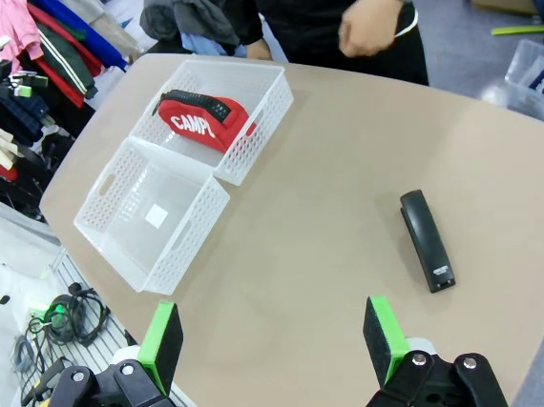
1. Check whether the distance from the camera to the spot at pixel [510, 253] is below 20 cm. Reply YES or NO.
NO
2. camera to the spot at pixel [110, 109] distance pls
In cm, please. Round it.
95 cm
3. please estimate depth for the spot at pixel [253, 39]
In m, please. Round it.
0.81 m
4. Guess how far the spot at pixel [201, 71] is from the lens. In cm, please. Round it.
70 cm
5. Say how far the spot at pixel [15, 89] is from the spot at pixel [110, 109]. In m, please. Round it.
0.34 m
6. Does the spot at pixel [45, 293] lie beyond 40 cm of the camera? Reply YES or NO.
YES
